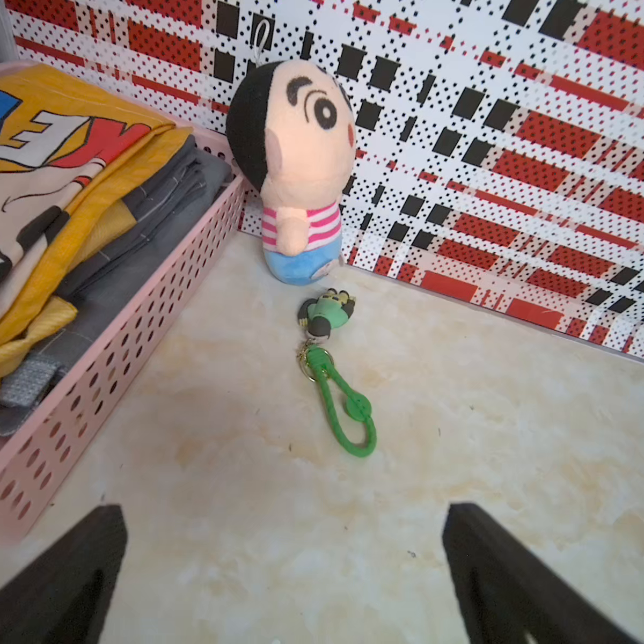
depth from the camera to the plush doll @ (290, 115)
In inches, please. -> Around 10.0 in.
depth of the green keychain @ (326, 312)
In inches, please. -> Around 12.9 in.
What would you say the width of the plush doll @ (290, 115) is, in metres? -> I'd put it at 0.085 m.
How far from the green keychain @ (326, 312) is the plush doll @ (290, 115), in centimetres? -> Estimated: 15.1 cm.
